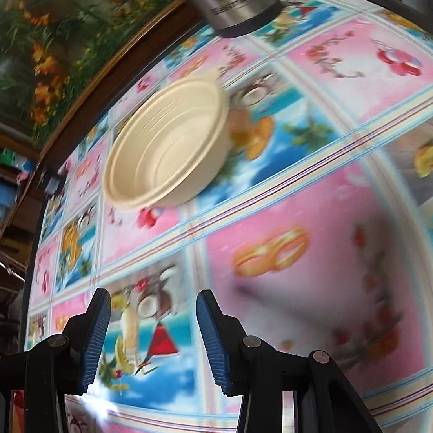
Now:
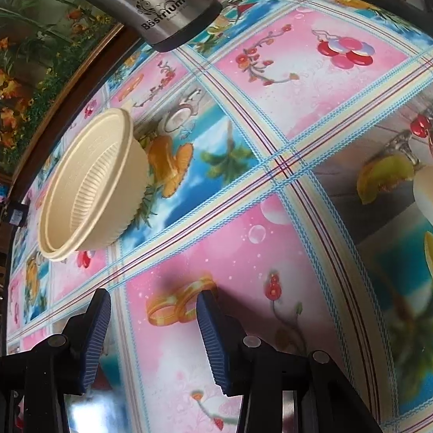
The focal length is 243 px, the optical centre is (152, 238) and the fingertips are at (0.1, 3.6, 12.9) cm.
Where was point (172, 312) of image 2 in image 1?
[263, 263]
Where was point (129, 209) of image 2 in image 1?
[214, 168]
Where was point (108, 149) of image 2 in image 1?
[180, 115]
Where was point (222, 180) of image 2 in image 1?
[307, 148]
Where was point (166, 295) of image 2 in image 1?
[256, 246]
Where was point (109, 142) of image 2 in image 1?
[182, 109]
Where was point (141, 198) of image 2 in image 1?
[224, 159]
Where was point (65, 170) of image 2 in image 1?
[131, 132]
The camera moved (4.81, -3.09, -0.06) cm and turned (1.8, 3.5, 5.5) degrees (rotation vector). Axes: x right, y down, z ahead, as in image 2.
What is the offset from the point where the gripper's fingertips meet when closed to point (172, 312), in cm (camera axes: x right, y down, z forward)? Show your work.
Match in image 1: (263, 263)
Lens distortion: too large to triangulate
Depth by eye ≈ 14.1 cm
Right of the camera ≈ 1.2 cm
Down from the camera ≈ 4.5 cm
Offset = (right, down, depth) − fingertips = (1.2, 4.5, 14.1) − (0.1, 3.6, 12.9) = (1.1, 0.9, 1.2) cm
Is that point where the fingertips would close? maybe
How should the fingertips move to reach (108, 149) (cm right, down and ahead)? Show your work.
Match in image 1: (180, 115)
Lens distortion: too large to triangulate
Depth by eye ≈ 23.3 cm
Right of the camera ≈ -4.5 cm
Down from the camera ≈ -9.1 cm
Offset = (right, down, depth) − fingertips = (-4.5, -9.1, 23.3) − (0.1, 3.6, 12.9) = (-4.6, -12.7, 10.4) cm
Is that point where the fingertips would close? no
